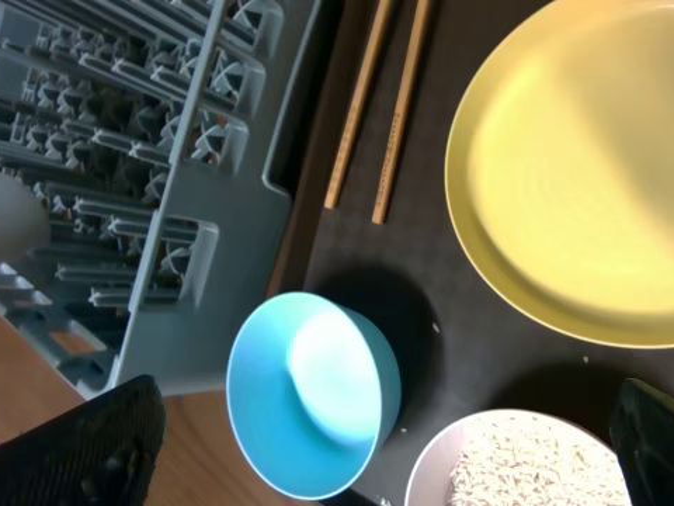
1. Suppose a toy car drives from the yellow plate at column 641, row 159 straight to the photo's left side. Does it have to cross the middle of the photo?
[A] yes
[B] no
[A]
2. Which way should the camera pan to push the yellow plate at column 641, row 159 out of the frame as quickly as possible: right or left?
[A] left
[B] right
[A]
